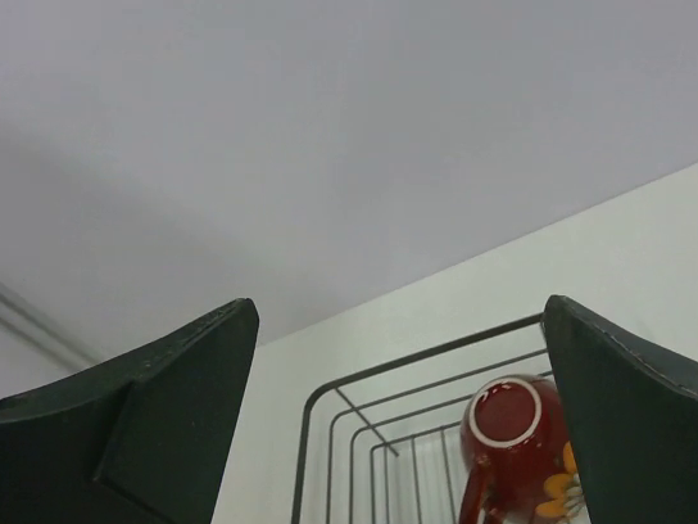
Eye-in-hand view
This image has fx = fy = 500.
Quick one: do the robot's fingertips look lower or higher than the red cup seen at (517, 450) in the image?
higher
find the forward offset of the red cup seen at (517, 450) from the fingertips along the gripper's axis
3.5 cm
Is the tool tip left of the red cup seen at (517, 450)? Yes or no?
yes
